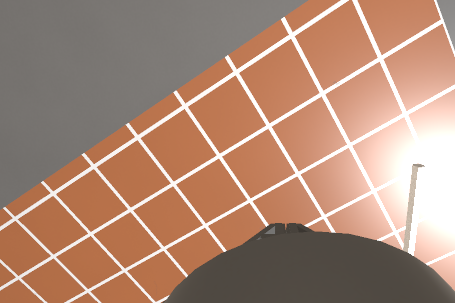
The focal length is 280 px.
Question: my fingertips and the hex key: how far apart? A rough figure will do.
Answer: about 55 mm

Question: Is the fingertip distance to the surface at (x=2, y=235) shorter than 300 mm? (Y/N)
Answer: Y

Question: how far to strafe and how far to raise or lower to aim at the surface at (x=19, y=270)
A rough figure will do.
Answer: 128 mm to the left, 28 mm down

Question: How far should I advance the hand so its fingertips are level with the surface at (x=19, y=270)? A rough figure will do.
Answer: about 9 mm

